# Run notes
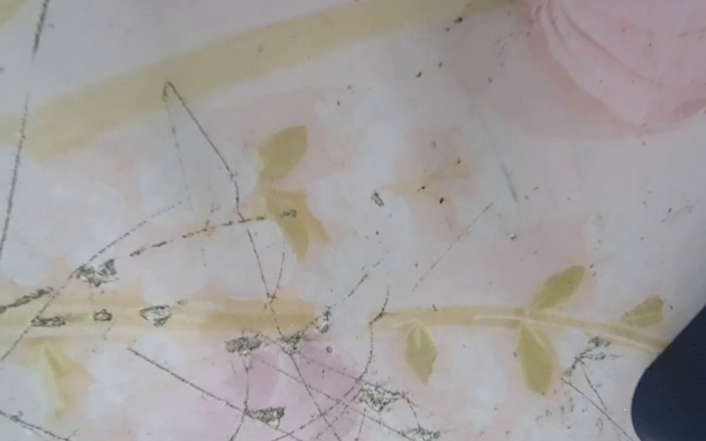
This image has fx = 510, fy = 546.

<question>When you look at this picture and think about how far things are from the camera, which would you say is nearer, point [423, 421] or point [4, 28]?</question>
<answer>Point [4, 28].</answer>
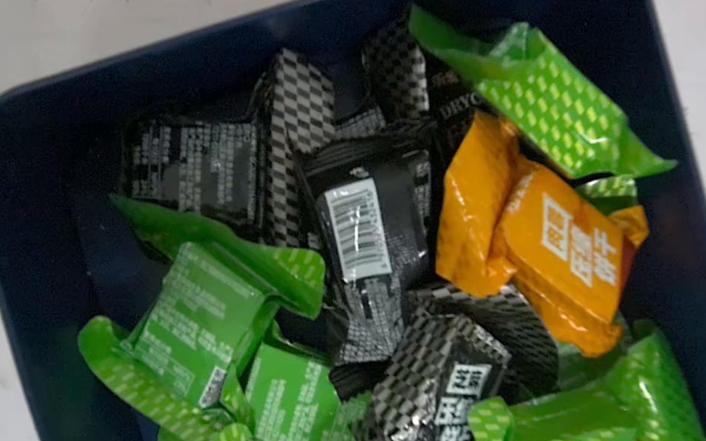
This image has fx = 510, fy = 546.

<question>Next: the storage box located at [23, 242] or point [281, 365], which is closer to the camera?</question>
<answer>The storage box located at [23, 242].</answer>
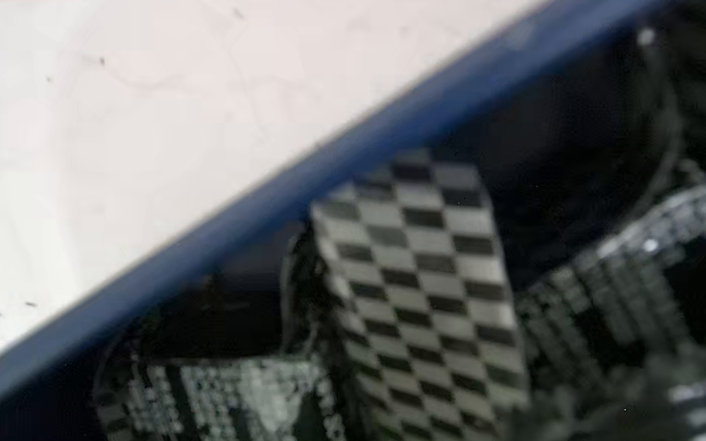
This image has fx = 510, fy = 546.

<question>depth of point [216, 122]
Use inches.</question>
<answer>3.7 inches.</answer>
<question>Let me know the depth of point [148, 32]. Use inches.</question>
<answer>3.7 inches.</answer>
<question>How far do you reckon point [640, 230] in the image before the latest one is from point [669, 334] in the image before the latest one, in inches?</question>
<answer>1.3 inches.</answer>
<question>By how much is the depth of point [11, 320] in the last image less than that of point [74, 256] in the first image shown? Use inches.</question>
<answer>1.4 inches.</answer>
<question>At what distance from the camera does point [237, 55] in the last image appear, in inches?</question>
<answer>3.6 inches.</answer>
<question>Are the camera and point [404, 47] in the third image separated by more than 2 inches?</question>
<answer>Yep.</answer>
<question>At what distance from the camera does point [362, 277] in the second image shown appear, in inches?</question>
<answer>5.9 inches.</answer>
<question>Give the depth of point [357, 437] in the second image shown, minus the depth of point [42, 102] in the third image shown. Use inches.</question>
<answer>1.9 inches.</answer>
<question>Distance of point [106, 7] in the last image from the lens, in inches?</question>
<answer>3.8 inches.</answer>
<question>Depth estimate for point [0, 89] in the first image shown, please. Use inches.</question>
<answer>5.5 inches.</answer>
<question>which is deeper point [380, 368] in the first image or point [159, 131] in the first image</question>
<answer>Point [380, 368] in the first image.</answer>
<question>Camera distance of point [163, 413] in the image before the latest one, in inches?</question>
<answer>6.4 inches.</answer>
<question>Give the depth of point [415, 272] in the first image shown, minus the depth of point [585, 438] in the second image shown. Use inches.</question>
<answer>1.2 inches.</answer>
